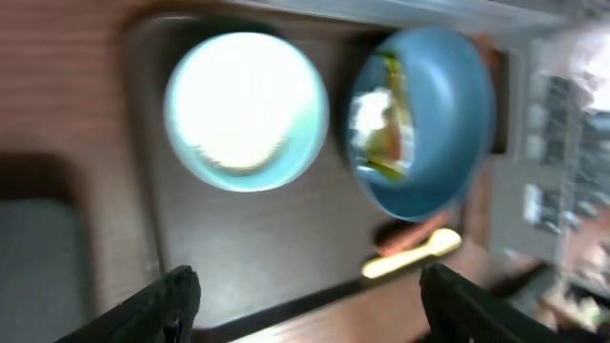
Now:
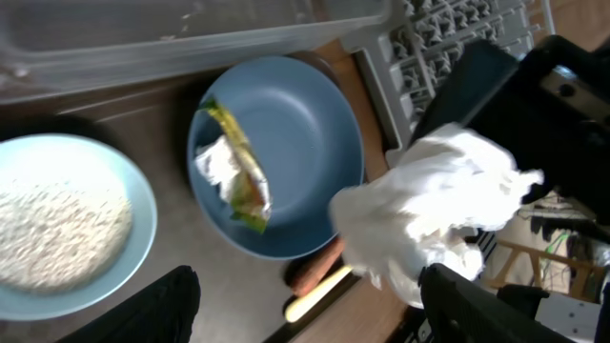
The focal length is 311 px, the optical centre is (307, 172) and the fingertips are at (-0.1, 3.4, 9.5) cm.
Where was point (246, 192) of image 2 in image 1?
[382, 145]
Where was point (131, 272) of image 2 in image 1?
[280, 179]
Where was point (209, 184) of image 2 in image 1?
[350, 127]
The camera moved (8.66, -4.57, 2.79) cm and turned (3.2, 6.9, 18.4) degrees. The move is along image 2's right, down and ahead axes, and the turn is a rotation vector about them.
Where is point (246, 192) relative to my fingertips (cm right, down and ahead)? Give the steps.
Match in image 1: (382, 145)
Lens distortion: small
With the camera's turn undone = (382, 145) rotated by (-3.2, -6.9, -18.4) degrees = (334, 147)
Shift in x = 334 - 246 = 88 px
Pixels from centre = 334 - 307 = 27 px
Depth = (focal length * move right - pixels from centre * move ahead) / shift = (311 * 8.66 - 27 * 2.79) / 88 = (2693.26 - 75.33) / 88 = 2617.93 / 88 = 29.7 cm
Right of the camera = (x - centre x) * depth / focal length = (246 - 307) * 29.7 / 311 = -5.8 cm
Down from the camera = (y - centre y) * depth / focal length = (192 - 172) * 29.7 / 311 = 1.9 cm
Offset = (right, down, depth) - fingertips = (-5.8, 1.9, 29.7) - (-0.1, 3.4, 9.5) = (-5.7, -1.5, 20.2) cm
Between the fingers? no
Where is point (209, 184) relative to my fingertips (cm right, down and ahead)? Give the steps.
Match in image 1: (350, 127)
Lens distortion: small
With the camera's turn undone = (350, 127) rotated by (-3.2, -6.9, -18.4) degrees = (299, 139)
Shift in x = 299 - 209 = 90 px
Pixels from centre = 299 - 307 = -8 px
Depth = (focal length * move right - pixels from centre * move ahead) / shift = (311 * 8.66 - (-8) * 2.79) / 90 = (2693.26 - (-22.32)) / 90 = 2715.58 / 90 = 30.2 cm
Right of the camera = (x - centre x) * depth / focal length = (209 - 307) * 30.2 / 311 = -9.5 cm
Down from the camera = (y - centre y) * depth / focal length = (184 - 172) * 30.2 / 311 = 1.2 cm
Offset = (right, down, depth) - fingertips = (-9.5, 1.2, 30.2) - (-0.1, 3.4, 9.5) = (-9.4, -2.2, 20.7) cm
Between the fingers? no
